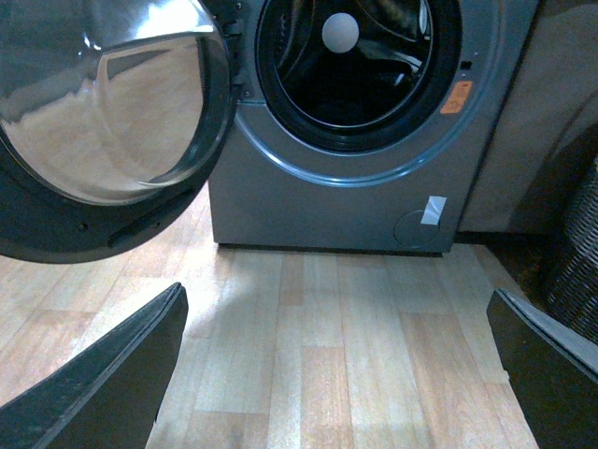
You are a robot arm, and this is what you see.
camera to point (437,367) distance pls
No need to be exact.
73 cm
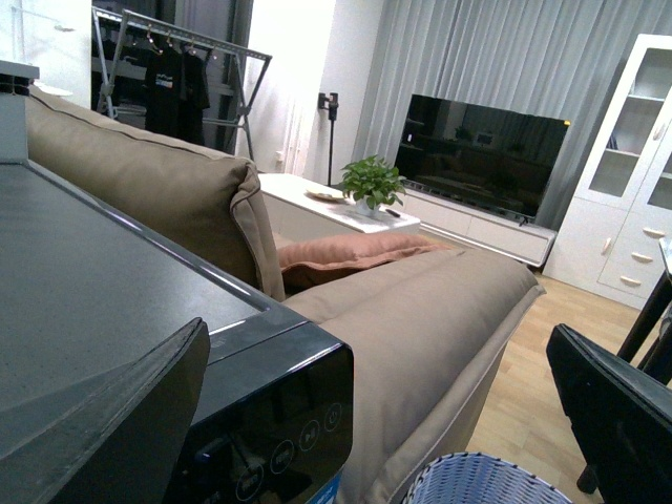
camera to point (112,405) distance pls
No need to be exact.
7 cm
